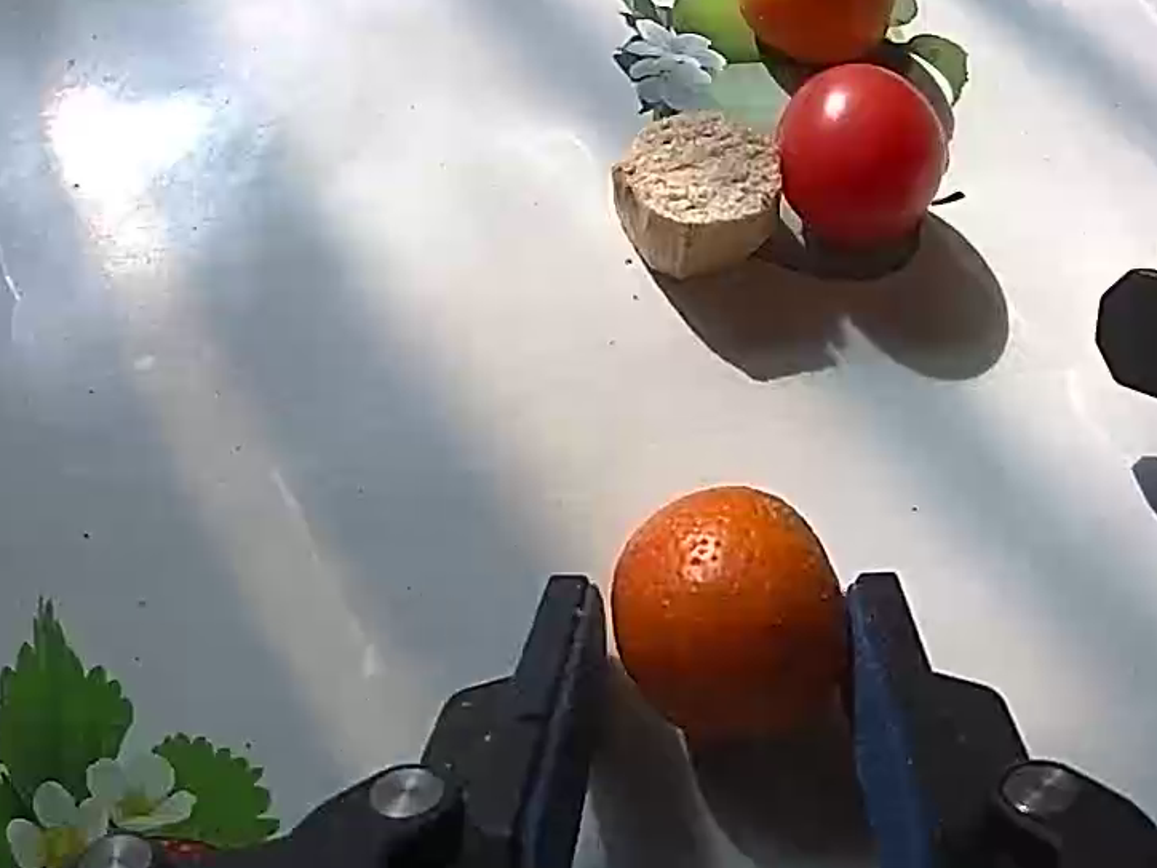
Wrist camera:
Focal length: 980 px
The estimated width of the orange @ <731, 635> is 0.027 m.
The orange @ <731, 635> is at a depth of 0.107 m.
